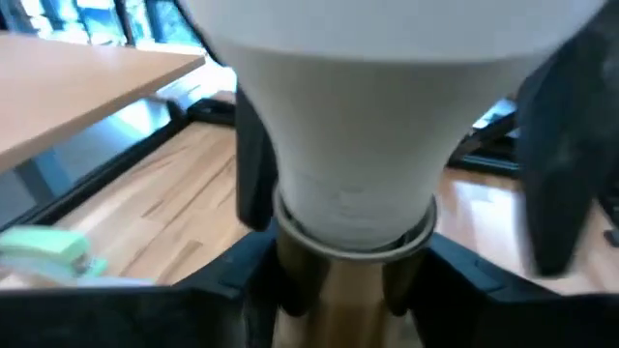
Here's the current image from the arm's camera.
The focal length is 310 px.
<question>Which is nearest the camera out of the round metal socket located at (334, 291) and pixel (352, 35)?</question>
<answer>pixel (352, 35)</answer>
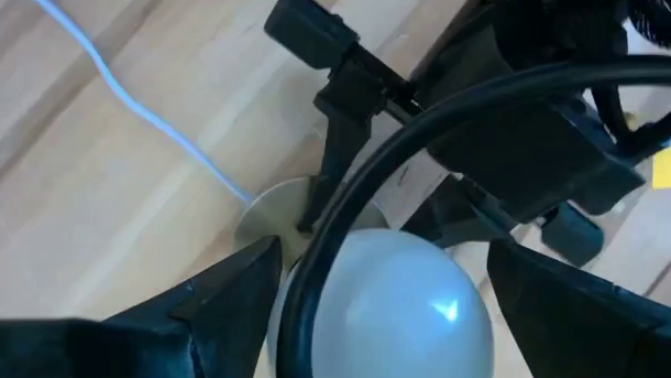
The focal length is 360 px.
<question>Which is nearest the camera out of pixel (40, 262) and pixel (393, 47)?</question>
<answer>pixel (40, 262)</answer>
